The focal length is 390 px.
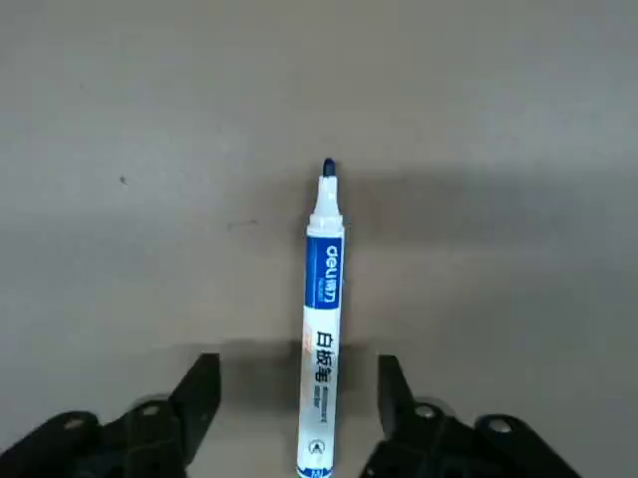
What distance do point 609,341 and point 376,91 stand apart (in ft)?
0.475

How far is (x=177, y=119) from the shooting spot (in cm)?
15.2

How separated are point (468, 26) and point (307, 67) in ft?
0.209

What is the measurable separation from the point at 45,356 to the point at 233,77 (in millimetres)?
141

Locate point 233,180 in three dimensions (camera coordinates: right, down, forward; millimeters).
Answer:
(-35, -26, 155)

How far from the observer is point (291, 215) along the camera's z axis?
156 millimetres

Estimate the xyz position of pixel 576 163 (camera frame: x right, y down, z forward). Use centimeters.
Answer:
(10.3, -3.3, 15.5)

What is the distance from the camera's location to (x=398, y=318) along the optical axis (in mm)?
162

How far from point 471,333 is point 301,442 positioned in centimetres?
8.4

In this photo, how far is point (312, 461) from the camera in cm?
15.6

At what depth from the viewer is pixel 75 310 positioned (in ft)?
0.528

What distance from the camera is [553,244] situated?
0.521 ft

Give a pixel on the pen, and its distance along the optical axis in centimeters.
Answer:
[321, 329], 14.8 centimeters

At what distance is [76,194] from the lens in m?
0.155

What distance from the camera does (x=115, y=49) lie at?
14.8 centimetres
